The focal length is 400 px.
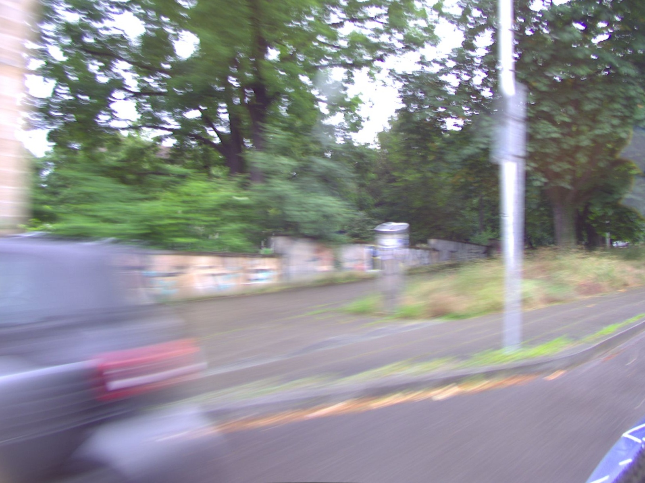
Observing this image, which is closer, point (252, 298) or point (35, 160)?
point (252, 298)

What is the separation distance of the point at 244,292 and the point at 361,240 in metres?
6.22

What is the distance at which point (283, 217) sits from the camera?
12.1m

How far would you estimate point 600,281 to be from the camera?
35.3 ft

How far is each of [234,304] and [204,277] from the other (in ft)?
4.23

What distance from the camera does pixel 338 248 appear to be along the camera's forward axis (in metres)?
14.0

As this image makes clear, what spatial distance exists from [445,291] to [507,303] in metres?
1.35

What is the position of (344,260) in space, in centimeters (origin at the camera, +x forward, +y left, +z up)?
(1437, -77, -67)

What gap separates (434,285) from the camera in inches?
337

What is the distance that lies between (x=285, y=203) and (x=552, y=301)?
7053mm

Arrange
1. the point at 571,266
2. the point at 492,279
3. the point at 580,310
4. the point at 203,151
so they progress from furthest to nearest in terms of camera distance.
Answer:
the point at 203,151, the point at 571,266, the point at 492,279, the point at 580,310

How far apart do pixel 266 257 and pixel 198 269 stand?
2.32 metres

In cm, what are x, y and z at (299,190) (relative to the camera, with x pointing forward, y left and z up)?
(1254, 74, 153)

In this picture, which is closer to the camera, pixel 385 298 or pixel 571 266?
pixel 385 298

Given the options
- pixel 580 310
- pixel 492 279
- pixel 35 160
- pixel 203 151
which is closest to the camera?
pixel 580 310

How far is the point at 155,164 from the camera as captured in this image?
24.5 metres

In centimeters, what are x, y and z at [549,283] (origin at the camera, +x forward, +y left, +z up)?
(987, -552, -98)

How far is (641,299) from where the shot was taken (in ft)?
29.5

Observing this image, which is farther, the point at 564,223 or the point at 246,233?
the point at 564,223

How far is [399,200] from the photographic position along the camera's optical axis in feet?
86.7

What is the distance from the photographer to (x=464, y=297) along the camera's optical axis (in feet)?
26.0

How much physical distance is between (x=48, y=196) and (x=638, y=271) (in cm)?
1729

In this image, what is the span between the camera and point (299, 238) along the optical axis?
12.5 m
